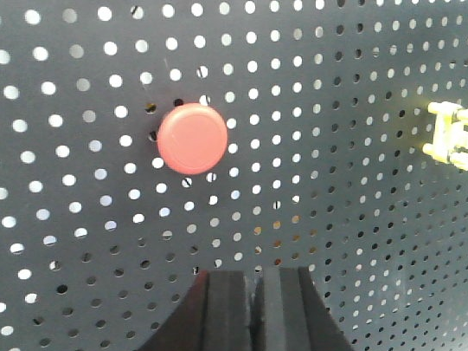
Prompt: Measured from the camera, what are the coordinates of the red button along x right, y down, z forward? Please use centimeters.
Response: (-3.2, -2.6, 22.5)

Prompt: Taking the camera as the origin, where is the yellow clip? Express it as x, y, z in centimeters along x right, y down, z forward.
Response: (14.3, -3.8, 30.7)

